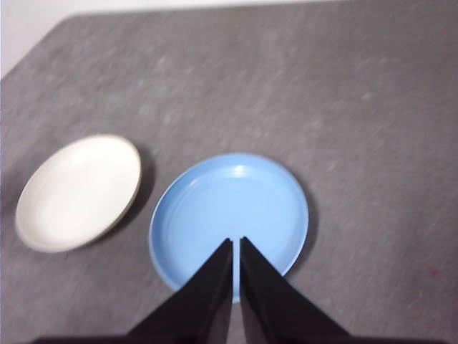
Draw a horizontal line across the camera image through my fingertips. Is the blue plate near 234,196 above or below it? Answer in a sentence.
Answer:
The blue plate near 234,196 appears above the fingertips in the camera image.
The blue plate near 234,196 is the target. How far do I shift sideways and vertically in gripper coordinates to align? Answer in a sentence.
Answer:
The gripper should go 0.1cm left and 11.7cm down.
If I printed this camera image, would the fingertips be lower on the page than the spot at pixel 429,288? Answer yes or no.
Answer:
No.
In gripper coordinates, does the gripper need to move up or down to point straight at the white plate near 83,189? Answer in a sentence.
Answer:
Go down.
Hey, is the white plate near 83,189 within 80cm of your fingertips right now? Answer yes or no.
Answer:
Yes.
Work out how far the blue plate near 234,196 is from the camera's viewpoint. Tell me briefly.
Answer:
Roughly 43.5cm from the viewpoint.
